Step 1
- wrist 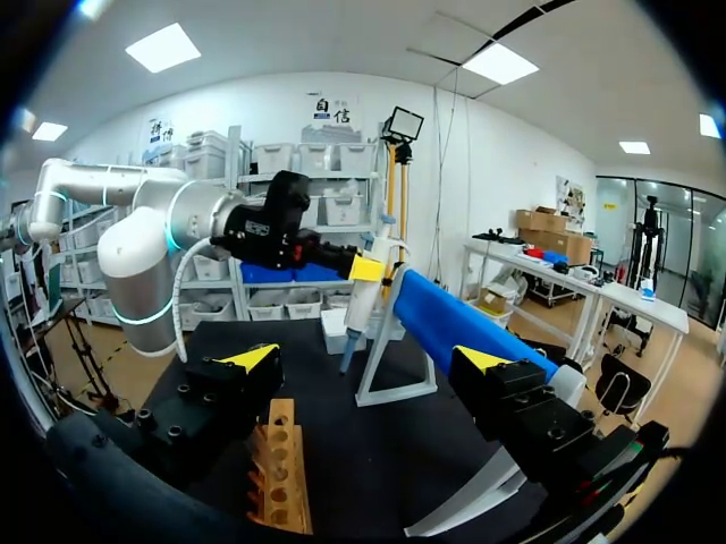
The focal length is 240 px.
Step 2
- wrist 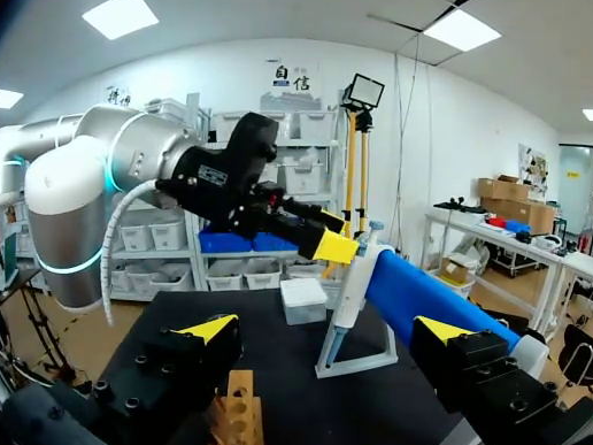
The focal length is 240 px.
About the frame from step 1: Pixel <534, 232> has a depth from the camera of 2.632 metres.
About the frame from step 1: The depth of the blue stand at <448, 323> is 0.223 metres.
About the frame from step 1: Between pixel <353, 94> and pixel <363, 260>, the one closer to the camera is pixel <363, 260>.
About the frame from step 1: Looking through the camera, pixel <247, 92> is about 1.778 metres away.
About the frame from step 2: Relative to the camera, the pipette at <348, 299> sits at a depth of 0.290 metres.
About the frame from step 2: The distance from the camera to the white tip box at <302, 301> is 0.560 metres.
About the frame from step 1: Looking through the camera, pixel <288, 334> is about 0.645 metres away.
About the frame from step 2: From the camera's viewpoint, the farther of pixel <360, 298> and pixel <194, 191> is pixel <360, 298>.
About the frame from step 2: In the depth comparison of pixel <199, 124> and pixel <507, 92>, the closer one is pixel <199, 124>.
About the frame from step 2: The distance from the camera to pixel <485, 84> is 2.260 metres.
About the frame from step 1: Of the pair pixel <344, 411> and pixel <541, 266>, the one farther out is pixel <541, 266>.
